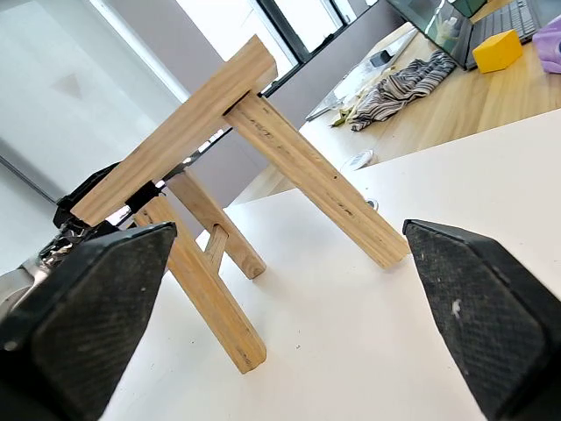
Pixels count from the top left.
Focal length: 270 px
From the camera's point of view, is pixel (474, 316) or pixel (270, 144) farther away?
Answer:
Looks like pixel (270, 144).
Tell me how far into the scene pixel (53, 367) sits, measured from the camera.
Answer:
It's roughly 5.1 cm from the lens.
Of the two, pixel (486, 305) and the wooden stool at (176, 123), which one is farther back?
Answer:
It's the wooden stool at (176, 123).
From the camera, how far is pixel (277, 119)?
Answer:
21.7 cm or so.
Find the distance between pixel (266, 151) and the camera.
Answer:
Somewhere near 22.3 cm.
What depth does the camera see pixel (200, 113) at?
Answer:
Looks like 21.1 cm.
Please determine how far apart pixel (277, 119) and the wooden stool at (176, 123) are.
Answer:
Looks like 8.1 cm.
